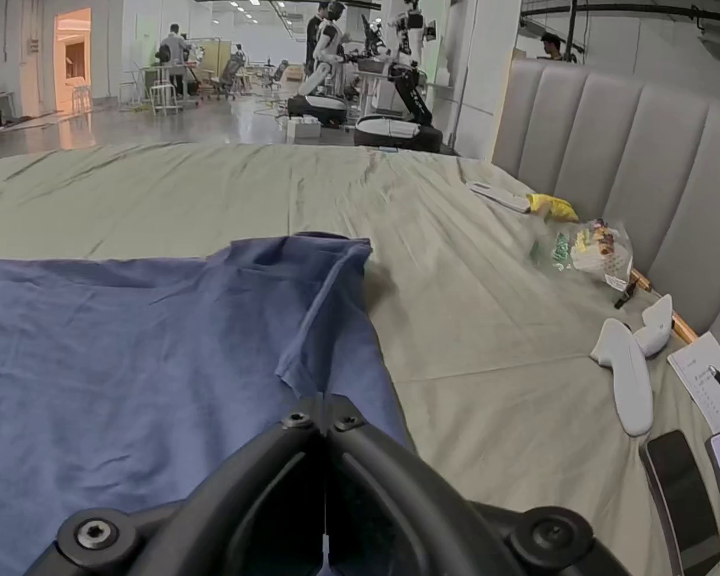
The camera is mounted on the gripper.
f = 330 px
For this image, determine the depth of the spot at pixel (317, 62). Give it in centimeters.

320.2 cm from the camera.

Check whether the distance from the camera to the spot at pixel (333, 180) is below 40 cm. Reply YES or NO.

NO

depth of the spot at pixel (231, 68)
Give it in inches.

195.0 in, roughly.

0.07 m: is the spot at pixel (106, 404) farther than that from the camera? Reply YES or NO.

YES

